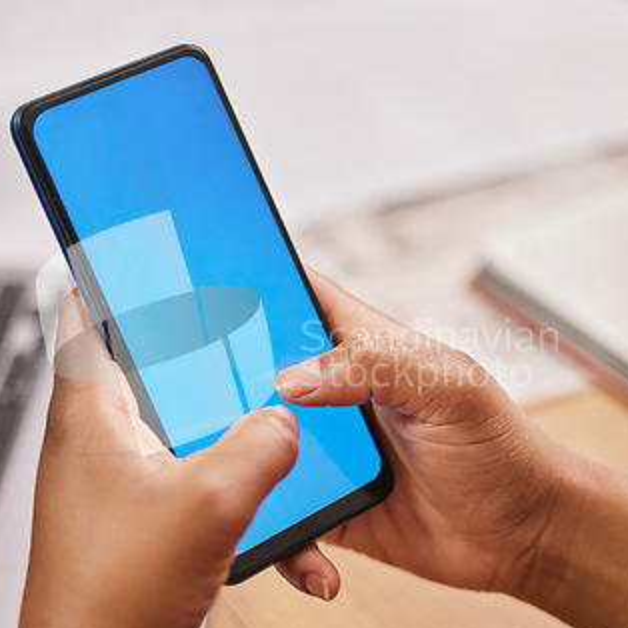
Depth estimate for the smartphone at (197, 279), please.
1) 251.9 centimetres
2) 68.6 centimetres
3) 131.4 centimetres
4) 35.8 centimetres
4
How far are pixel (509, 559) and the smartphone at (197, 279) from each other?
1) 45.2 centimetres
2) 25.8 centimetres
3) 14.8 centimetres
4) 79.0 centimetres
3
Quick one: depth of pixel (263, 307)?
1) 22.3 centimetres
2) 36.8 centimetres
2
